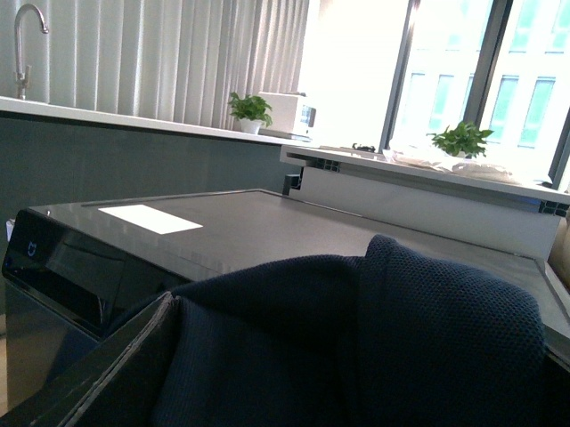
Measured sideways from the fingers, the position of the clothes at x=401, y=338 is 17mm to the right.
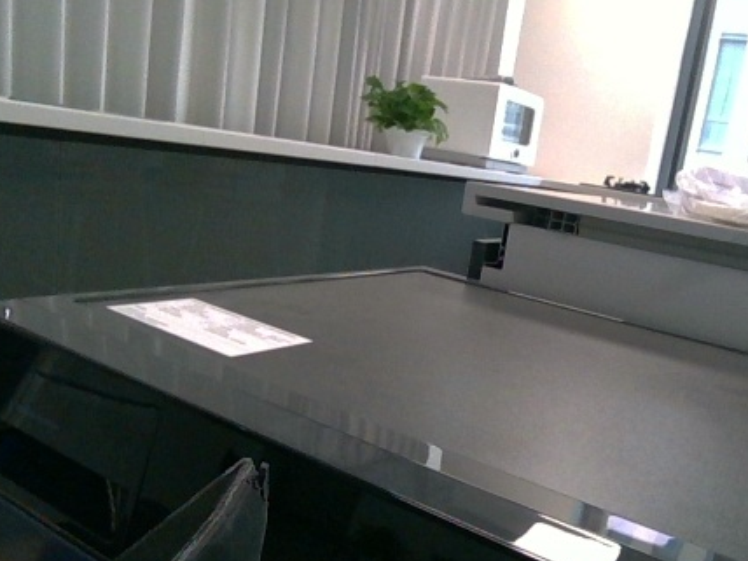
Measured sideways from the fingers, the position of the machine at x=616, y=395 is 89mm to the right.
